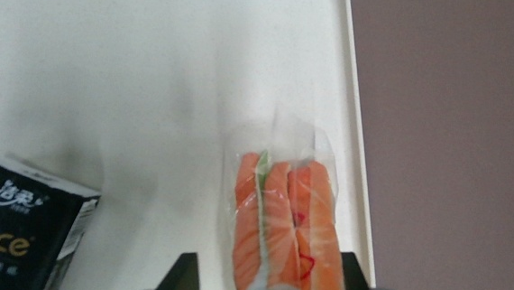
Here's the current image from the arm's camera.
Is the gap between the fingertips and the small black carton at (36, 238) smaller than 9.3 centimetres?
no
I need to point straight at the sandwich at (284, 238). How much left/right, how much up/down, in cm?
0.6 centimetres right, 1.2 centimetres up
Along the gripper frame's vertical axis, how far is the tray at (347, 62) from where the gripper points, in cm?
9.7 centimetres up
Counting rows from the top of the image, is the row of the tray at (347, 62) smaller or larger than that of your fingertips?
smaller
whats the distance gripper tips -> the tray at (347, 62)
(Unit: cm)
13.9 centimetres
